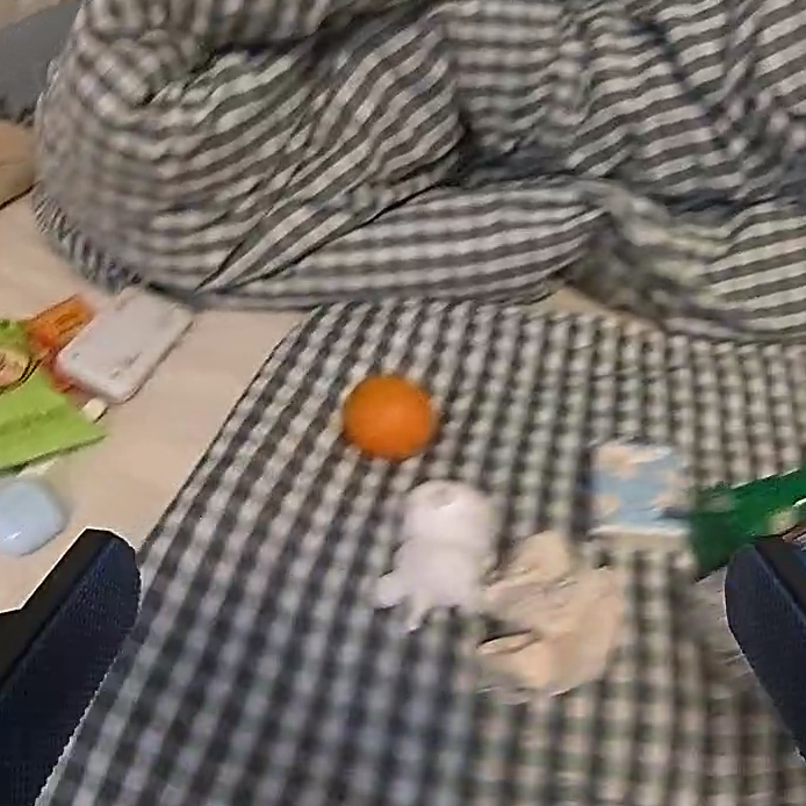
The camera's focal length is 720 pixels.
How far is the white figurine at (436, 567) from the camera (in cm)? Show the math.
Actual size ~ 7.6 cm
Edges: (416, 627), (465, 484)
Apparent size = sqrt((465 - 416)**2 + (627 - 484)**2) = 151 px
Depth = focal length * actual size / apparent size = 720 * 7.6 / 151 = 36.2 cm
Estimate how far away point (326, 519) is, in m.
0.390
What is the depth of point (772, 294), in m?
0.503
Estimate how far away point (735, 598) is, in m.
0.106
